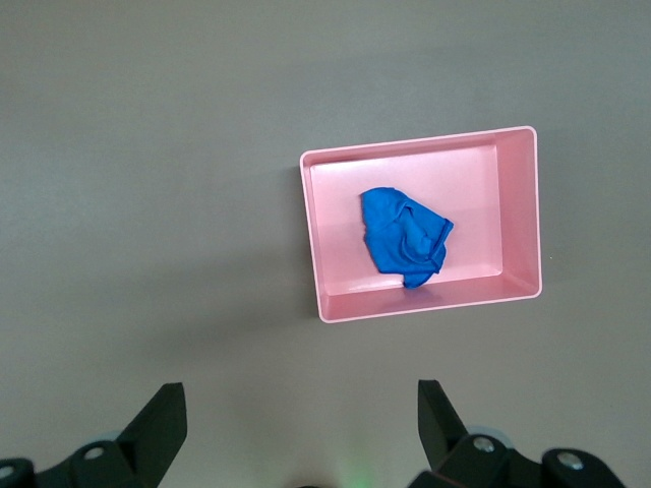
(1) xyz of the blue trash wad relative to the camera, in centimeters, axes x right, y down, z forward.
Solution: (12.0, -1.6, 62.1)
